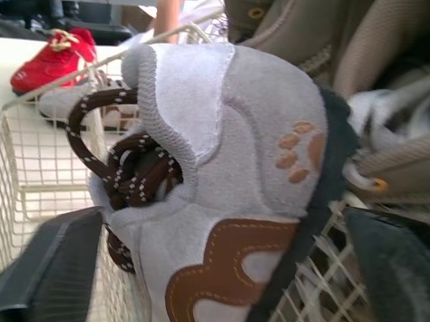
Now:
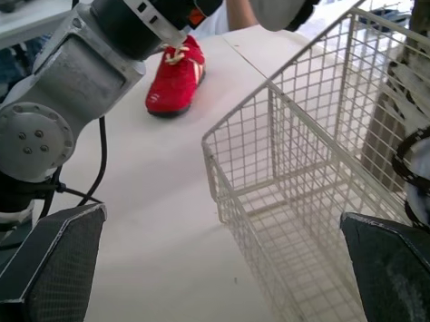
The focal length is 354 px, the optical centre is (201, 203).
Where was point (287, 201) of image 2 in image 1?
hidden
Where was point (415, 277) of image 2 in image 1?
on the gripper
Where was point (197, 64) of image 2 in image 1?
[83, 60]
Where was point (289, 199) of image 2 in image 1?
hidden
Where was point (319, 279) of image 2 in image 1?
hidden
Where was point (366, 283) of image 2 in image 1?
on the gripper
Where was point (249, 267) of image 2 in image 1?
hidden
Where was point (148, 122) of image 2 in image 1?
[5, 96]
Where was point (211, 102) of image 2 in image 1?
hidden
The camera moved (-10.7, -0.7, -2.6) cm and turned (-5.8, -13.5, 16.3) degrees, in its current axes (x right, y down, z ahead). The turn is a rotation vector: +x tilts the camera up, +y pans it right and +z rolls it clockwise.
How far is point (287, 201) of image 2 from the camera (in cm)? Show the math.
Match in image 1: hidden, so can't triangulate
Estimated depth ≈ 37.5 cm
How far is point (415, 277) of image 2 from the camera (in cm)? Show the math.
Match in image 1: it moves with the camera, so can't triangulate
Estimated depth ≈ 6.8 cm
